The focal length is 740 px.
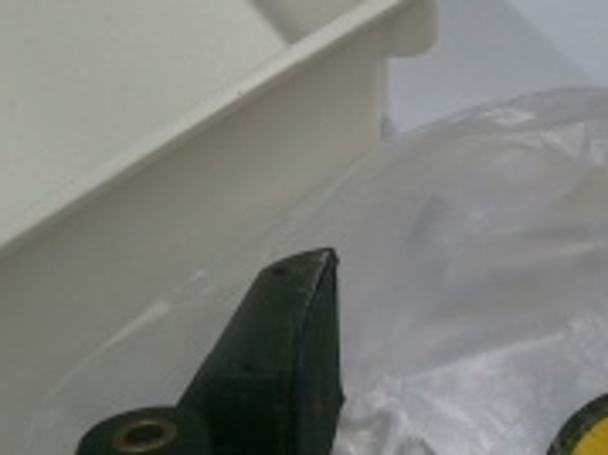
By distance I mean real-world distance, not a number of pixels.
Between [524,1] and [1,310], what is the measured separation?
8.24 inches

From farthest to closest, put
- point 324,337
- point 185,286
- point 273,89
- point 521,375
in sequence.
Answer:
point 185,286
point 521,375
point 273,89
point 324,337

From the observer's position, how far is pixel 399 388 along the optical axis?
0.213 meters

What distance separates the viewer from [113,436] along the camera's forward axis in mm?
73

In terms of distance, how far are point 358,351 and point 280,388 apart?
5.69 inches

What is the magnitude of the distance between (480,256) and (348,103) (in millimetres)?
57

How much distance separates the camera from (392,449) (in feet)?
0.680

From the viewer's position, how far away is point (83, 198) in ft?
0.579

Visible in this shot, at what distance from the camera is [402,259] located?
8.35 inches

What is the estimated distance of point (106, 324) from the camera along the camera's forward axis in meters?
0.227

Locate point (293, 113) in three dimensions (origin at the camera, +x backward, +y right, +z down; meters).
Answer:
(-0.199, -0.002, -0.029)

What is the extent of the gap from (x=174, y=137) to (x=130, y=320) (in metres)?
0.076

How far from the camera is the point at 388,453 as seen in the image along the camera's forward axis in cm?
20.7

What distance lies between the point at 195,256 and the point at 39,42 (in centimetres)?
13.6

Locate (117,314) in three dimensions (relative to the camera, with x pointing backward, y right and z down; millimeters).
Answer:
(-226, -53, 26)

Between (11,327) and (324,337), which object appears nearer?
(324,337)

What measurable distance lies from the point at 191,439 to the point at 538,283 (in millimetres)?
162

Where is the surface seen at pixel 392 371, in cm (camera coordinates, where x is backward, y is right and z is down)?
(-21.4, 2.6, 4.2)

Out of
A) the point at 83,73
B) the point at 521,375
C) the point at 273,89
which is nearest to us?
the point at 273,89

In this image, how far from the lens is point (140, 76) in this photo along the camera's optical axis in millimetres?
295

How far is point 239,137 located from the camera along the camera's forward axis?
0.194m

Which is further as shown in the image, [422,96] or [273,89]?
[422,96]

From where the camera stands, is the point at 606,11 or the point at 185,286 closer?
the point at 185,286
